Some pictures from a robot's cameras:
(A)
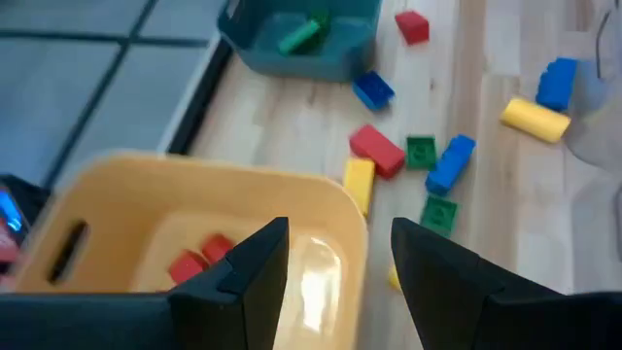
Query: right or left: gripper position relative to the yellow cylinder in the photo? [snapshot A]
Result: left
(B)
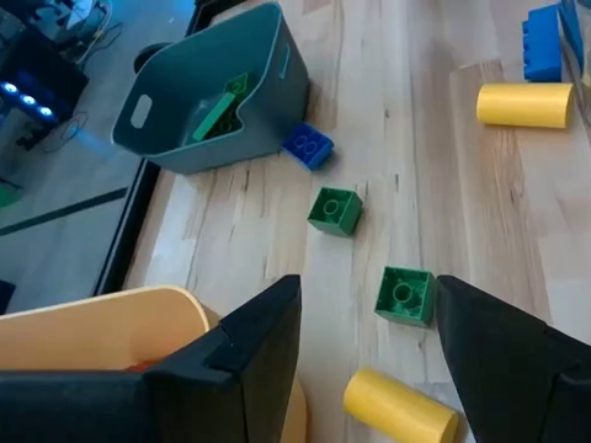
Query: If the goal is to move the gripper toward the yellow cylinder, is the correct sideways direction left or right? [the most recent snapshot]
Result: right
